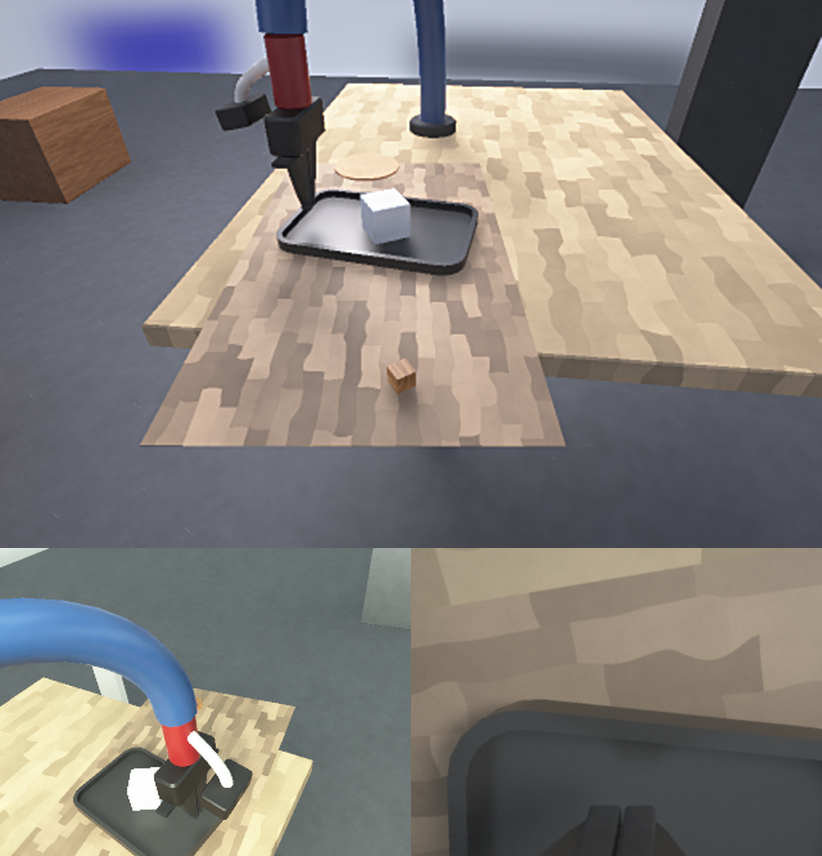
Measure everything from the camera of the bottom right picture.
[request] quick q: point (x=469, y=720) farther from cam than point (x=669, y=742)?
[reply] Yes
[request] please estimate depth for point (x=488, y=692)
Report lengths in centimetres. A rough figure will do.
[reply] 14 cm
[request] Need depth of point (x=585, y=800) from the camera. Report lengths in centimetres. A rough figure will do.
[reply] 14 cm
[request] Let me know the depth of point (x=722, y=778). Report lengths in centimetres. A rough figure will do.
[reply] 13 cm
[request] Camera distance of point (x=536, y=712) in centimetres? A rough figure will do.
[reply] 12 cm
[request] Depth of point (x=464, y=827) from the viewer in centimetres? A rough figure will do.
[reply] 14 cm
